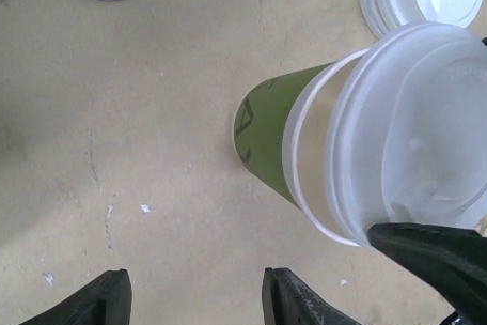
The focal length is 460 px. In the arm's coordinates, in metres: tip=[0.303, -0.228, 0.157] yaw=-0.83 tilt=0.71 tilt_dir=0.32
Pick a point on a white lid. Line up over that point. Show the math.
White lid: at (424, 115)
Where the gripper would land: (131, 197)
Offset right in the picture ≈ 0.080 m
Offset up in the picture ≈ 0.052 m
Picture right, in the arm's axes = (cos(yaw), sin(yaw)) = (cos(-0.83), sin(-0.83)) = (0.675, -0.738)
Picture up, in the arm's axes = (-sin(yaw), cos(yaw)) = (0.738, 0.675)
Move = offset right × picture right + offset up × picture up = 0.080 × (0.675, -0.738) + 0.052 × (0.738, 0.675) = (0.092, -0.024) m
Goal = tip + move = (0.303, -0.228) + (0.092, -0.024) = (0.395, -0.252) m
Distance to move = √(0.092² + (-0.024)²) = 0.095 m
Lined up already (within 0.02 m)? 0.095 ≥ 0.02, so no
